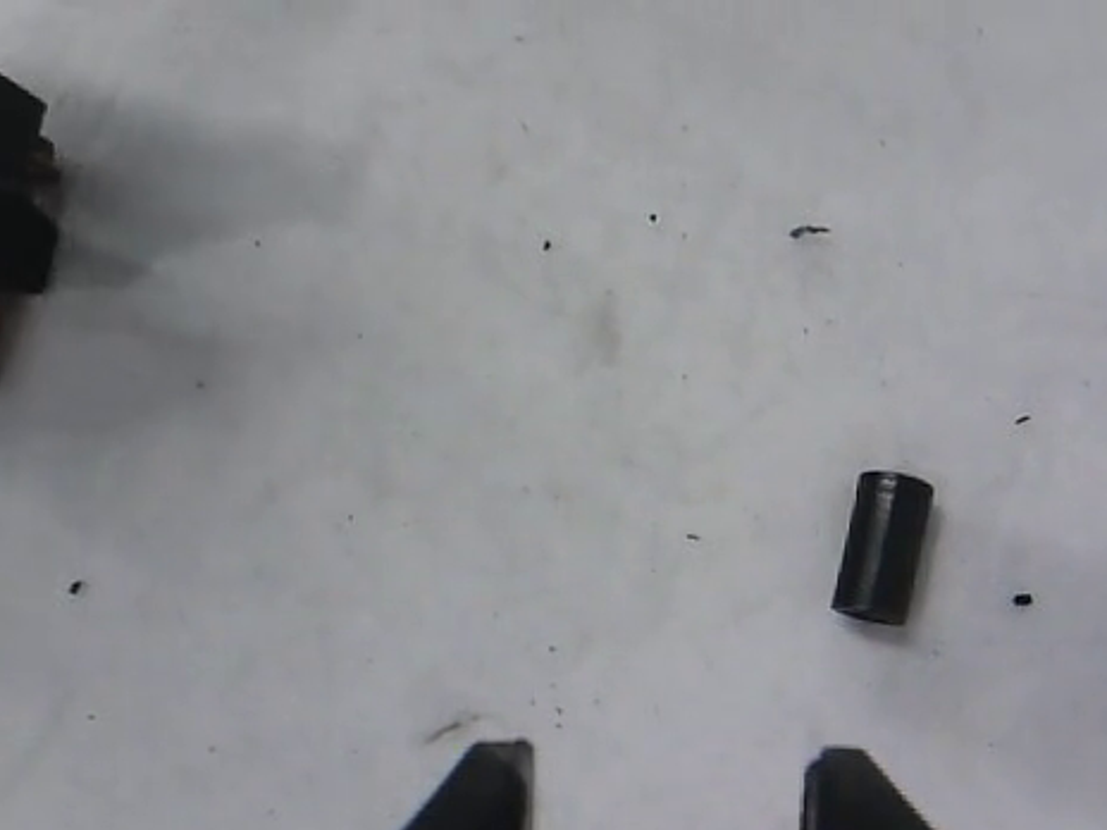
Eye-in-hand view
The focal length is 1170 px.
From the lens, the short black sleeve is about 27.6 centimetres away.
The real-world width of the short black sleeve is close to 1.8 centimetres.
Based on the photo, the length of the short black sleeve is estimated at 3.6 centimetres.
